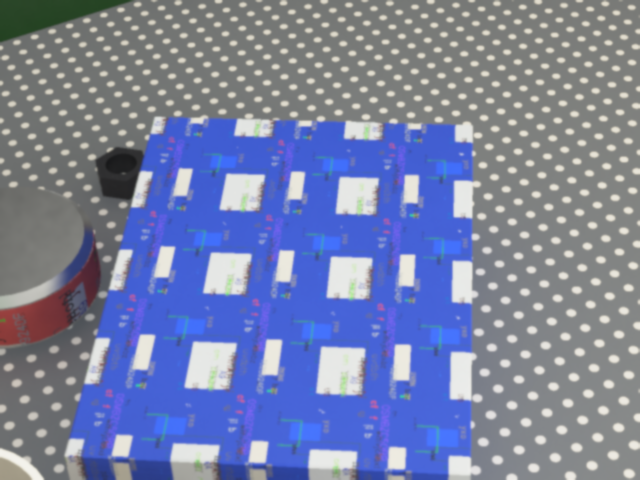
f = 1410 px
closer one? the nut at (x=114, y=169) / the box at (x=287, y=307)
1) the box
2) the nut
1)
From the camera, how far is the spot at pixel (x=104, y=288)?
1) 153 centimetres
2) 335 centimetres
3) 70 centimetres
3)
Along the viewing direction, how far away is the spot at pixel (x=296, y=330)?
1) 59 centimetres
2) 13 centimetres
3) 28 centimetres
1)
